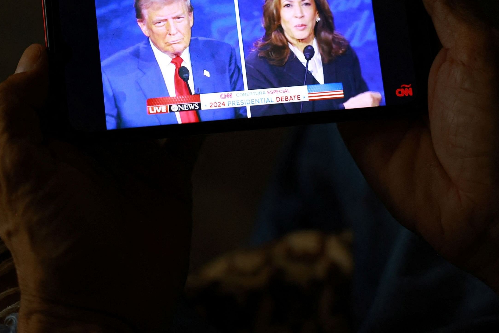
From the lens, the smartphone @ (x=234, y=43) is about 23.8 cm away.
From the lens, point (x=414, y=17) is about 24.4 cm away.
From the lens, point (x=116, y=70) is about 23.2 cm away.
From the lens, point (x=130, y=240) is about 22.2 cm away.
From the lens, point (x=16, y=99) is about 20.7 cm away.
